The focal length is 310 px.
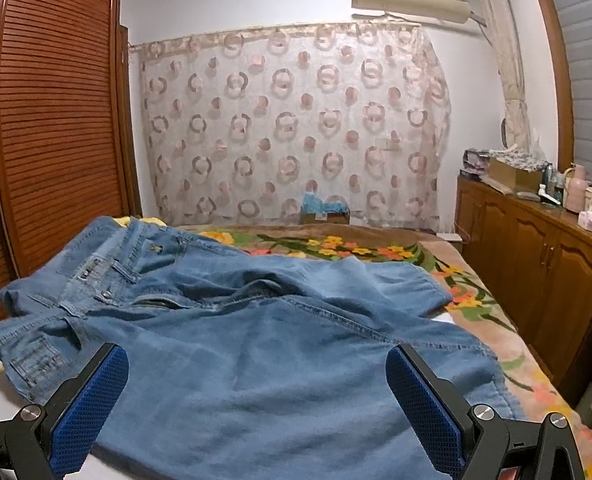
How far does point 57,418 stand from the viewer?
0.056 m

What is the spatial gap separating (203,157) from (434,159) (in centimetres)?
162.5

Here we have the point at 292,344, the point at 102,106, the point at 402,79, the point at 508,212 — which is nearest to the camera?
the point at 292,344

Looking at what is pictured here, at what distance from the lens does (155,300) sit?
0.362 meters

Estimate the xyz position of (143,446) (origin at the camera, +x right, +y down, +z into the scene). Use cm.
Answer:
(-9.8, 14.0, 16.5)

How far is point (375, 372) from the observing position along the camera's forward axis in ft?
0.788

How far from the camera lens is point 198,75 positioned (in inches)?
80.01

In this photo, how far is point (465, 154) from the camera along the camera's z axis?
1.921 m

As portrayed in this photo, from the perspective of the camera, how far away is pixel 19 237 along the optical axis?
763mm

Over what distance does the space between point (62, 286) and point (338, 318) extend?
350 millimetres

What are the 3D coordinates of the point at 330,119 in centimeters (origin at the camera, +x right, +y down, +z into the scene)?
(24.6, -80.1, 203.2)

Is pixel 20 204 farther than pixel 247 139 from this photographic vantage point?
No

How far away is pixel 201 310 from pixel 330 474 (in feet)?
0.733

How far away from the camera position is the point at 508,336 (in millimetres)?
588

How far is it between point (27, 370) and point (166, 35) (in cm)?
257.9

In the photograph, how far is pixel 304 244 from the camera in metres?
1.356

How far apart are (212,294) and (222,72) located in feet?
6.892

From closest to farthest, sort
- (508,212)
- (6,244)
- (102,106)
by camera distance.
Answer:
(6,244)
(102,106)
(508,212)

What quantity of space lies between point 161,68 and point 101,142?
4.022 feet

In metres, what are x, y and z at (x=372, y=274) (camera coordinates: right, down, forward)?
(0.108, 0.048, 0.441)

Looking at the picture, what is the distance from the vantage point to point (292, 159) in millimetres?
2127

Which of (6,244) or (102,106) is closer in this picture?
(6,244)

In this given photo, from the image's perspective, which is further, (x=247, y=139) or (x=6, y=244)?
(x=247, y=139)
